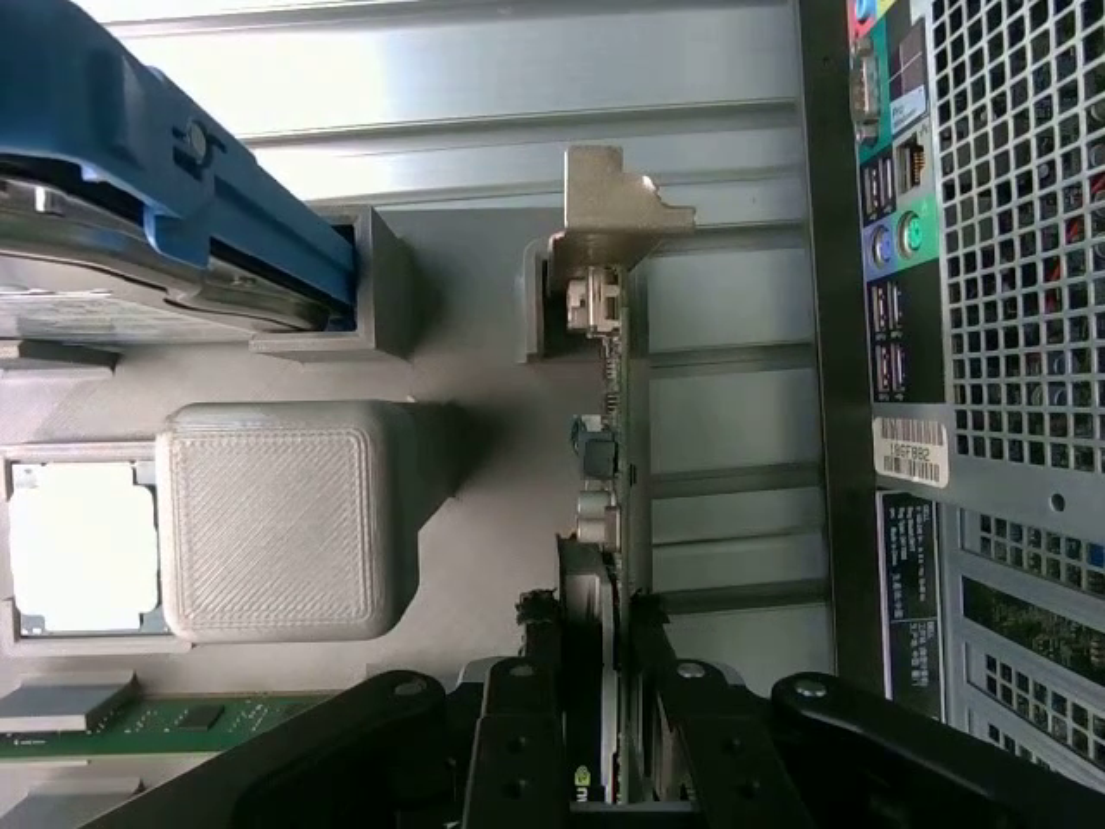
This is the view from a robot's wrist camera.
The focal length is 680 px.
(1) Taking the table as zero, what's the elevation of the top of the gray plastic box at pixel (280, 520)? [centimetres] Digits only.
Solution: 14.3
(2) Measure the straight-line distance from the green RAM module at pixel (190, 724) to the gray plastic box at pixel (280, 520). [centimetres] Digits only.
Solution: 16.7
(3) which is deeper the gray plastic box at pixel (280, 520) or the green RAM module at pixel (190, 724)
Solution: green RAM module
